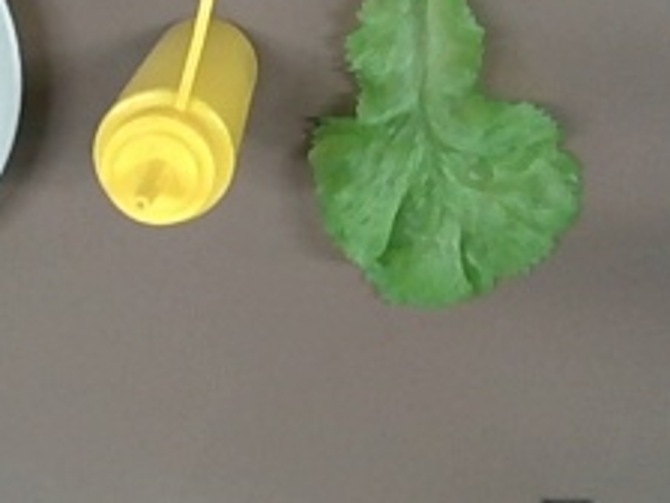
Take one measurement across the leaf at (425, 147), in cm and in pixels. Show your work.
Physical size ≈ 14.0 cm
Edges: (358, 20), (498, 282)
Size in pixels = √((498 - 358)² + (282 - 20)²) = 297 px
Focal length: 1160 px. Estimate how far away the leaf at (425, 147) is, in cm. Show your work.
Depth = focal length · physical size / size in pixels = 1160 · 14.0 / 297 = 54.7 cm
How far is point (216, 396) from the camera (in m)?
0.569
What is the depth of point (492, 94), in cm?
52.5
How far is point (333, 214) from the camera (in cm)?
51.7
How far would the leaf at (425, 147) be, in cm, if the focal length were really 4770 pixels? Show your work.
Depth = focal length · physical size / size in pixels = 4770 · 14.0 / 297 = 224.8 cm
